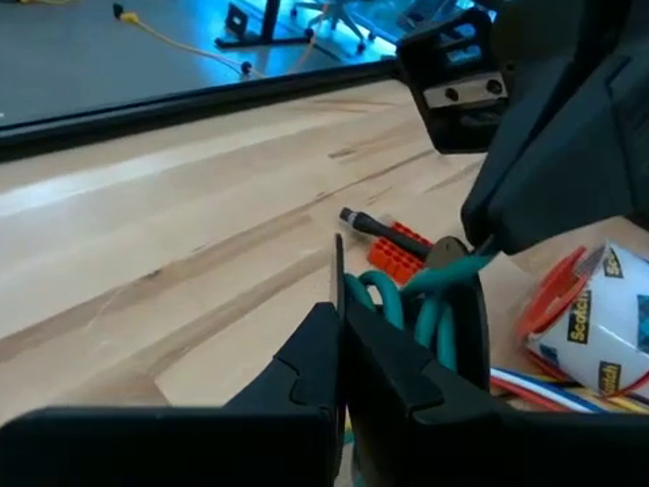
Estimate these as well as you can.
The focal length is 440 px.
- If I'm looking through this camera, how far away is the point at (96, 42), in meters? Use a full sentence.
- The z-distance from the camera to the point at (96, 42) is 2.284 meters.
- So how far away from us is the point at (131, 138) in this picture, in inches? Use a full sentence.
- The point at (131, 138) has a depth from the camera of 14.1 inches.
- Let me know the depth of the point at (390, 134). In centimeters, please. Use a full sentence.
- The distance between the lens and the point at (390, 134) is 51.4 centimeters.
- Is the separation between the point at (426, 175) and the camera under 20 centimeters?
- No.
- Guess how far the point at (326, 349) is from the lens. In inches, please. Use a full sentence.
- Relative to the camera, the point at (326, 349) sits at a depth of 3.0 inches.
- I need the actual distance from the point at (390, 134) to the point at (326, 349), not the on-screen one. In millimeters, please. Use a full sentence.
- The point at (326, 349) lies at a distance from the point at (390, 134) of about 467 millimeters.
